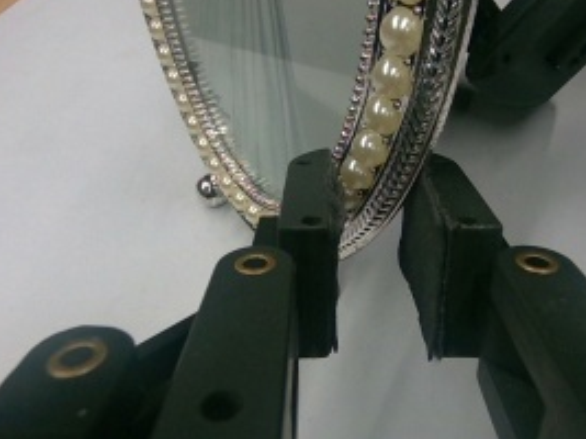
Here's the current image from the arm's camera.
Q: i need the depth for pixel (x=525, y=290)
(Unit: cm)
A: ~7 cm
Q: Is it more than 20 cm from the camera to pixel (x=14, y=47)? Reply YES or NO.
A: YES
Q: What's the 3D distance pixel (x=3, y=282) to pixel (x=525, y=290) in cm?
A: ~19 cm
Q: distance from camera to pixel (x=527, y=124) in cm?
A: ~16 cm
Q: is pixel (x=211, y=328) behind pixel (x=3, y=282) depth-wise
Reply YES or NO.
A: NO
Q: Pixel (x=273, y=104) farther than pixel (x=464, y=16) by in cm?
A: ~6 cm
